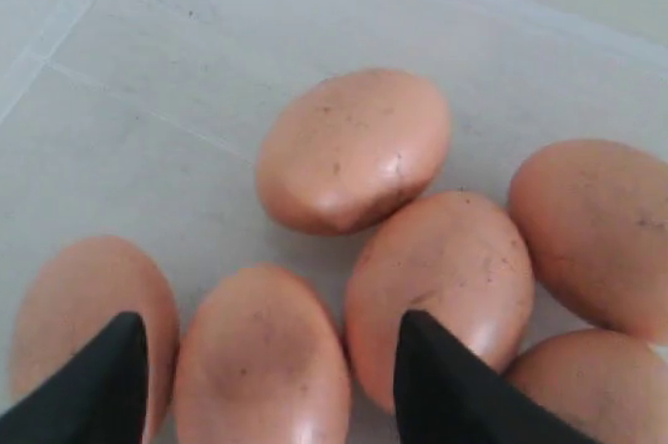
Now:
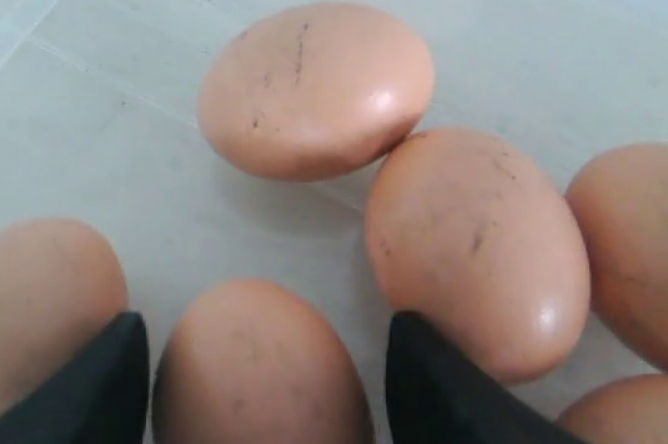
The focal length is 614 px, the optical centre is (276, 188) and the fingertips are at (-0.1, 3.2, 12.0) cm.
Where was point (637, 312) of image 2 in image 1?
[570, 283]
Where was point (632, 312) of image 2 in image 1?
[567, 283]
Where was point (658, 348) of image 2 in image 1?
[590, 310]
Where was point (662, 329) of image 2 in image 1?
[589, 297]
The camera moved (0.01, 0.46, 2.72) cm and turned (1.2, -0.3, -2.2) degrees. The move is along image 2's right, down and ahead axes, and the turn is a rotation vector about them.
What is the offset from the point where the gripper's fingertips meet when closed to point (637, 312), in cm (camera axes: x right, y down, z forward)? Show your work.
In image 1: (570, 283)
Lens distortion: small
Corrected for the turn = (570, 283) rotated by (-1.2, 0.3, 2.2) degrees = (571, 308)
Parallax in x = 571 − 637 = -66 px
Pixels from centre = 571 − 276 = 295 px
Depth = (focal length × move right − pixels from centre × move ahead) ÷ parallax = (614 × 0.01 − 295 × 2.72) ÷ (-66) = (6.14 − 802.4) ÷ (-66) = -796.26 ÷ (-66) = 12.1 cm
Right of the camera = (x − centre x) × depth ÷ focal length = (637 − 276) × 12.1 ÷ 614 = 7.1 cm
Down from the camera = (y − centre y) × depth ÷ focal length = (312 − 188) × 12.1 ÷ 614 = 2.4 cm
Offset = (right, down, depth) − fingertips = (7.1, 2.4, 12.1) − (-0.1, 3.2, 12.0) = (7.2, -0.8, 0.1) cm
Between the fingers? no
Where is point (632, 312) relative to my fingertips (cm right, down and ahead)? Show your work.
In image 1: (567, 283)
Lens distortion: small
Corrected for the turn = (567, 283) rotated by (-1.2, 0.3, 2.2) degrees = (568, 308)
Parallax in x = 568 − 632 = -64 px
Pixels from centre = 568 − 276 = 292 px
Depth = (focal length × move right − pixels from centre × move ahead) ÷ parallax = (614 × 0.01 − 292 × 2.72) ÷ (-64) = (6.14 − 794.24) ÷ (-64) = -788.1 ÷ (-64) = 12.3 cm
Right of the camera = (x − centre x) × depth ÷ focal length = (632 − 276) × 12.3 ÷ 614 = 7.1 cm
Down from the camera = (y − centre y) × depth ÷ focal length = (312 − 188) × 12.3 ÷ 614 = 2.5 cm
Offset = (right, down, depth) − fingertips = (7.1, 2.5, 12.3) − (-0.1, 3.2, 12.0) = (7.2, -0.7, 0.3) cm
Between the fingers? no
